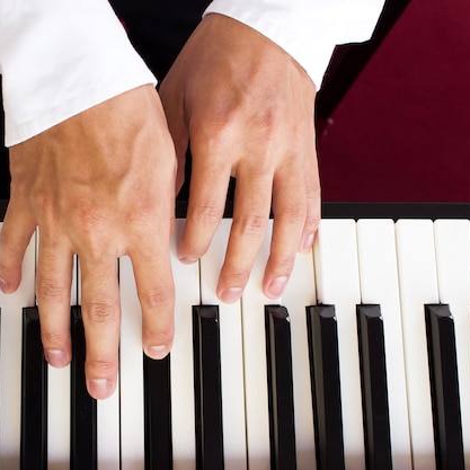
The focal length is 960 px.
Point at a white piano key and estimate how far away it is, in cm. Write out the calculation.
Location: (11, 358)
Opposite edges: (5, 469), (34, 235)
Size in the image = sqrt((34 - 5)^2 + (469 - 235)^2) = 236 px
True size: about 12.8 cm
Distance from the camera = focal length * true size / size in the image = 960 * 12.8 / 236 = 52.1 cm
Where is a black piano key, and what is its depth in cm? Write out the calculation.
Location: (81, 401)
Opposite edges: (76, 306), (86, 468)
Size in the image = sqrt((86 - 76)^2 + (468 - 306)^2) = 162 px
True size: about 8.7 cm
Distance from the camera = focal length * true size / size in the image = 960 * 8.7 / 162 = 51.6 cm
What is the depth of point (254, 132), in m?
0.522
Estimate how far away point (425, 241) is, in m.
0.546
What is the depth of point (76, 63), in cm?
49.1
